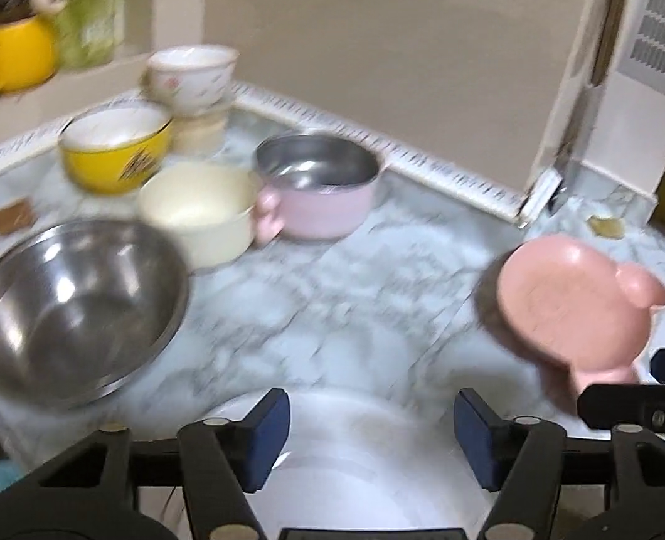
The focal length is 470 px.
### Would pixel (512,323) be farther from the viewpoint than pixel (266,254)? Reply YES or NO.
NO

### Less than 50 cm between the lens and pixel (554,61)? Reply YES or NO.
YES

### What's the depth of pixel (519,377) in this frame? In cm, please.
36 cm

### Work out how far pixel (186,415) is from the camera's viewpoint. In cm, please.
30 cm

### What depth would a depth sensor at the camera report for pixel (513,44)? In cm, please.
37 cm

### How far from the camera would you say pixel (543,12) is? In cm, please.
33 cm

